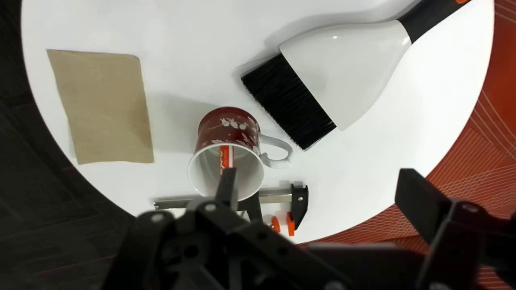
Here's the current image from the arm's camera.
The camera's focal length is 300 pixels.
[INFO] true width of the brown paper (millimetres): 109
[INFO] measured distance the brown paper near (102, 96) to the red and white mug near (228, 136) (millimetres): 181
